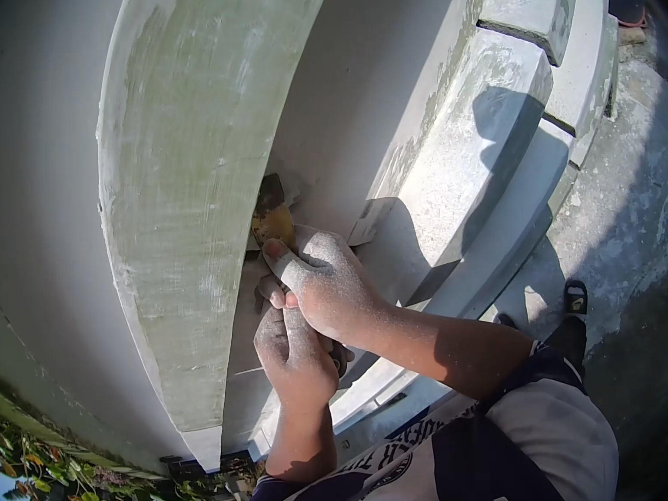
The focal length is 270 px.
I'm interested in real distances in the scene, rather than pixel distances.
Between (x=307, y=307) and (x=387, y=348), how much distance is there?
7.8 centimetres

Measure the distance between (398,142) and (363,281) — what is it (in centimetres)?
15.0

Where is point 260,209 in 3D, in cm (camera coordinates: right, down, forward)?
(-5.9, -3.3, 20.9)

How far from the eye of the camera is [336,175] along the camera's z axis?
243 millimetres

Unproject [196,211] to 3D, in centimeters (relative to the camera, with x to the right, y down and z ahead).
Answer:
(-6.3, -1.8, 11.0)

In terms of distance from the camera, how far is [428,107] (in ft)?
0.779

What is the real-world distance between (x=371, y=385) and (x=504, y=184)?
669mm

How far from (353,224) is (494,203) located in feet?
0.550

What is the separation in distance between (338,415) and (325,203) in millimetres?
897

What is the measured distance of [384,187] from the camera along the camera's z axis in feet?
0.940

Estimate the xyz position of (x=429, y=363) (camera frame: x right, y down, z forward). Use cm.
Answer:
(8.8, 10.2, 21.6)

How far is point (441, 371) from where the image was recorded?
223 mm

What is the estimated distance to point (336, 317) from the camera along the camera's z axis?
0.608ft

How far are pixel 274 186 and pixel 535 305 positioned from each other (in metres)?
1.254

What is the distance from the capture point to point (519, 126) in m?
0.190

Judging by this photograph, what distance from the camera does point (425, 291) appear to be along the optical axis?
31.4cm

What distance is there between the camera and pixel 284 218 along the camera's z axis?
218mm

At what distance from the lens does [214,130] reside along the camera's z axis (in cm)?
9.1
